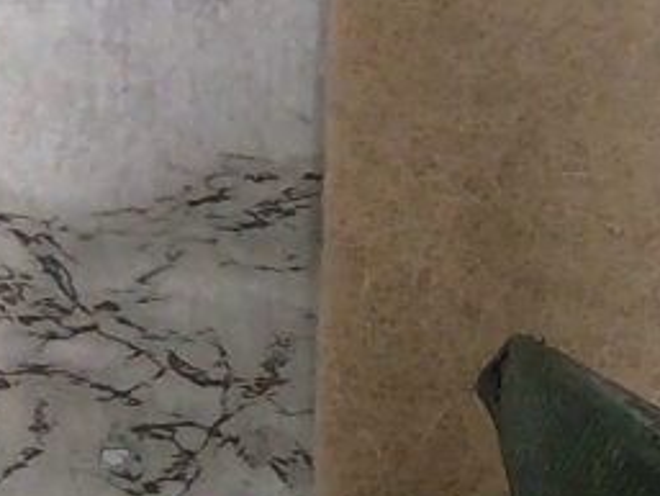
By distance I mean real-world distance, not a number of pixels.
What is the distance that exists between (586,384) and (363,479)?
2.16 inches

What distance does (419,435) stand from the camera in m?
0.173

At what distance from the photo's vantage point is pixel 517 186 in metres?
0.184

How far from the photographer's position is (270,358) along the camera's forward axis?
0.179 metres

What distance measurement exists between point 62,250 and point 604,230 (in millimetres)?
96

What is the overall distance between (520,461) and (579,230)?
5.4 centimetres

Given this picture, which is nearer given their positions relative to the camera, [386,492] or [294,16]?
[386,492]

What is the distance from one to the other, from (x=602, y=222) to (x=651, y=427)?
3.00 inches

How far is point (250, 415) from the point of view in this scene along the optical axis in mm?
176

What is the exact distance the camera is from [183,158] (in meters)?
0.185

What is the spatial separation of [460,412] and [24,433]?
7.5 centimetres

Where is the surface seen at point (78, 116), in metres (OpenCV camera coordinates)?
(-0.047, -0.024, 0.184)

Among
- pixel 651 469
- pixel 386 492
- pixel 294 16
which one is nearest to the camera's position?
pixel 651 469

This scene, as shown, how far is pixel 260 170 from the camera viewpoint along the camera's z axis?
7.32 inches

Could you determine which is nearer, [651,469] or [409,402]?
[651,469]

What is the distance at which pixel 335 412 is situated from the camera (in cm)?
17.4

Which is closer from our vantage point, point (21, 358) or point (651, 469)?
point (651, 469)

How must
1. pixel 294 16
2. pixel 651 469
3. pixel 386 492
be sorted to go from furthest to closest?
pixel 294 16, pixel 386 492, pixel 651 469

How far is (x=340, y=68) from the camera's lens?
0.188 metres

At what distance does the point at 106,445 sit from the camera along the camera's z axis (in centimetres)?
17.2

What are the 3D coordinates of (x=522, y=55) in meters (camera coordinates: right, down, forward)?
(0.035, -0.035, 0.189)

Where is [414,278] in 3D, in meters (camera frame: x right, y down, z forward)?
(0.014, 0.005, 0.179)
